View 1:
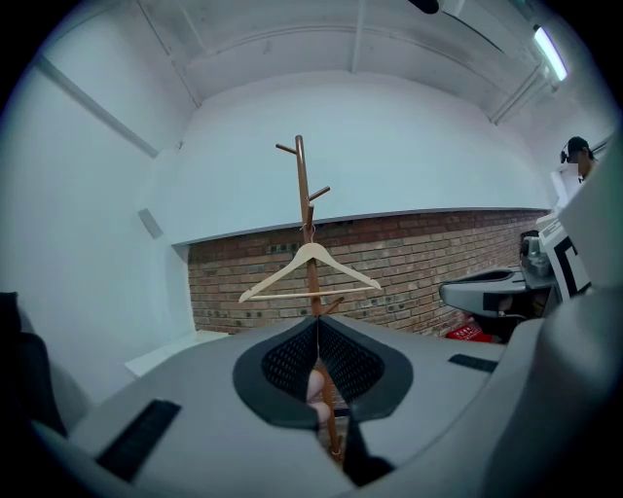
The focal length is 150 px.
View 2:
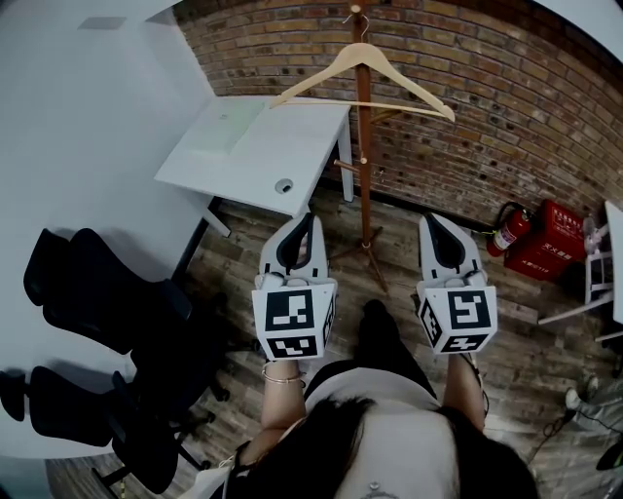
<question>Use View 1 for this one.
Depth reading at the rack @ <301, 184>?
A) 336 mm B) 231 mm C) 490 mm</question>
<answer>C</answer>
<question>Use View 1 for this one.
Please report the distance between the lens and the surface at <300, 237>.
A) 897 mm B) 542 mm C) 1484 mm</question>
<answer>A</answer>
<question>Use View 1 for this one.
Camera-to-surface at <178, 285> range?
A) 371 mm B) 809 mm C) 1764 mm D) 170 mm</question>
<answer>B</answer>
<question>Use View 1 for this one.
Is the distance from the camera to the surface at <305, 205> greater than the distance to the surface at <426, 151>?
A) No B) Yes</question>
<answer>A</answer>
